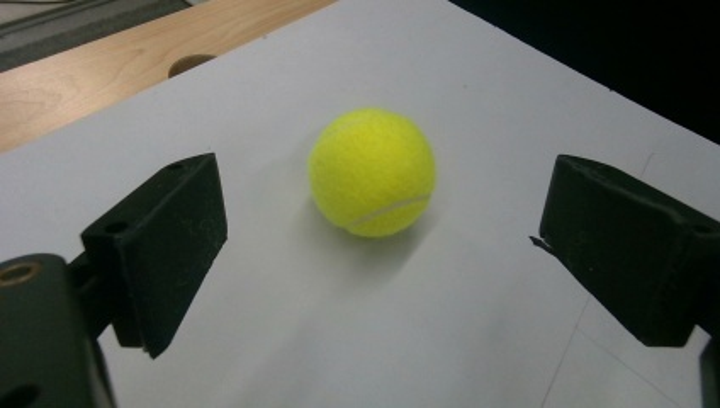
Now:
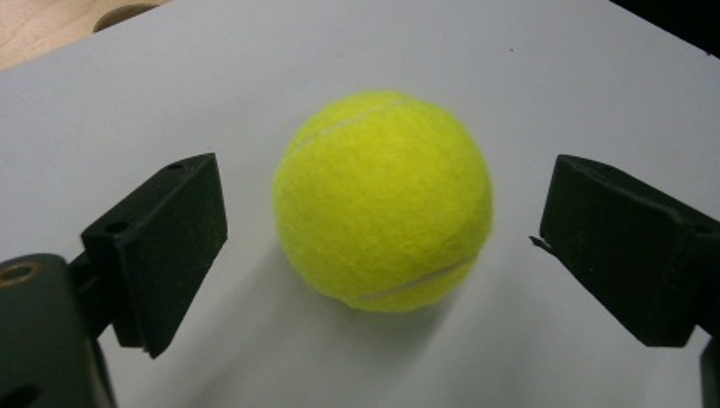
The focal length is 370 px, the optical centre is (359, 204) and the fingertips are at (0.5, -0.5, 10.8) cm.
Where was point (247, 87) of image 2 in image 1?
[280, 110]
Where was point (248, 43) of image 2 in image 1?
[280, 81]
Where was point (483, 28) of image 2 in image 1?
[446, 70]
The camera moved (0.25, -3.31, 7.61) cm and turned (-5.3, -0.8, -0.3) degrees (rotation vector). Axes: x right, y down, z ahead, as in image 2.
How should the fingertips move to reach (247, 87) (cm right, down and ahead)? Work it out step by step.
Same point in image 1: (280, 110)
Lens distortion: small
Without the rotation = (280, 110) rotated by (5.3, 0.8, 0.3) degrees = (284, 72)
Parallax in x = 284 − 247 = 37 px
Pixels from centre = 284 − 359 = -75 px
Depth = (focal length × move right − pixels from centre × move ahead) / parallax = (370 × 0.25 − (-75) × 7.61) / 37 = (92.5 − (-570.75)) / 37 = 663.25 / 37 = 17.9 cm
Right of the camera = (x − centre x) × depth / focal length = (247 − 359) × 17.9 / 370 = -5.4 cm
Down from the camera = (y − centre y) × depth / focal length = (87 − 204) × 17.9 / 370 = -5.7 cm
Offset = (right, down, depth) − fingertips = (-5.4, -5.7, 17.9) − (0.5, -0.5, 10.8) = (-5.9, -5.2, 7.1) cm
Between the fingers? no
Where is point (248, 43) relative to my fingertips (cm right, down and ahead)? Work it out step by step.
Same point in image 1: (280, 81)
Lens distortion: small
Without the rotation = (280, 81) rotated by (5.3, 0.8, 0.3) degrees = (283, 42)
Parallax in x = 283 − 248 = 35 px
Pixels from centre = 283 − 359 = -76 px
Depth = (focal length × move right − pixels from centre × move ahead) / parallax = (370 × 0.25 − (-76) × 7.61) / 35 = (92.5 − (-578.36)) / 35 = 670.86 / 35 = 19.2 cm
Right of the camera = (x − centre x) × depth / focal length = (248 − 359) × 19.2 / 370 = -5.8 cm
Down from the camera = (y − centre y) × depth / focal length = (43 − 204) × 19.2 / 370 = -8.4 cm
Offset = (right, down, depth) − fingertips = (-5.8, -8.4, 19.2) − (0.5, -0.5, 10.8) = (-6.3, -7.9, 8.4) cm
Between the fingers? no
